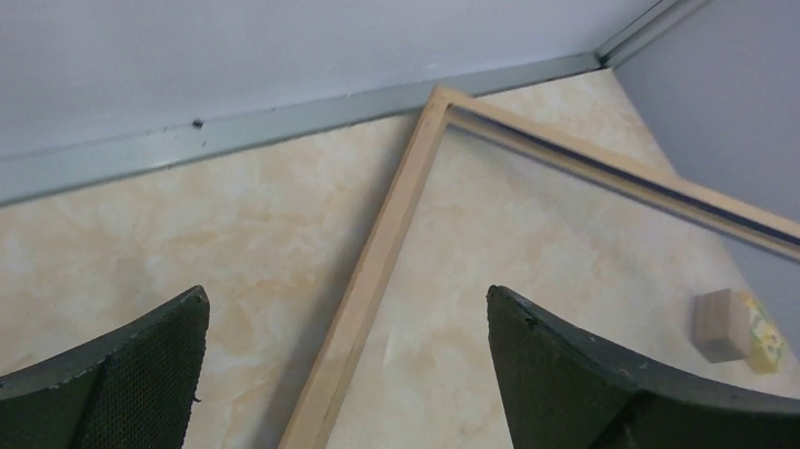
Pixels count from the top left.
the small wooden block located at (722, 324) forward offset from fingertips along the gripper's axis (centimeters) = 12.7
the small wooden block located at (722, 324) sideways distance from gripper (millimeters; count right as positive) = 329
